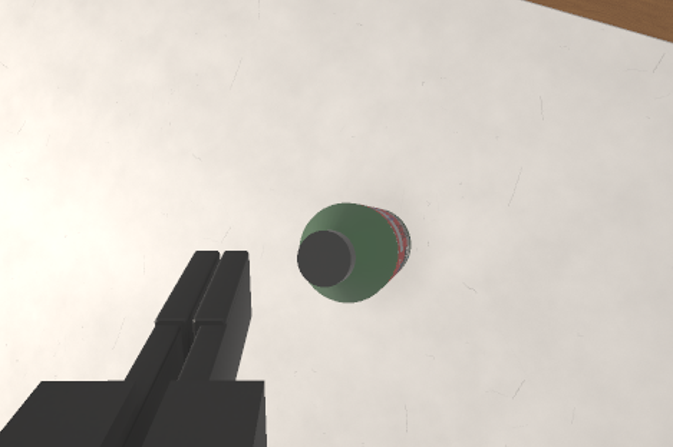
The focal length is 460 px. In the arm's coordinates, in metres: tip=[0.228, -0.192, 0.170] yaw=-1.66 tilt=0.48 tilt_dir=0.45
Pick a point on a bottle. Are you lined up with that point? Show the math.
Bottle: at (337, 254)
Spot straight below the gripper: (327, 255)
Error right in the picture ≈ 0.006 m
Error up in the picture ≈ 0.002 m
Picture right, in the arm's axes = (cos(yaw), sin(yaw)) = (cos(-1.66), sin(-1.66)) = (-0.089, -0.996)
Picture up, in the arm's axes = (-sin(yaw), cos(yaw)) = (0.996, -0.089)
Move = error right · picture right + error up · picture up = 0.006 · (-0.089, -0.996) + 0.002 · (0.996, -0.089) = (0.001, -0.006) m
New position = tip + move = (0.228, -0.192) + (0.001, -0.006) = (0.229, -0.198) m
Length of the move = √(0.001² + (-0.006)²) = 0.006 m
Lined up (within 0.02 m)? 0.006 < 0.02, so yes
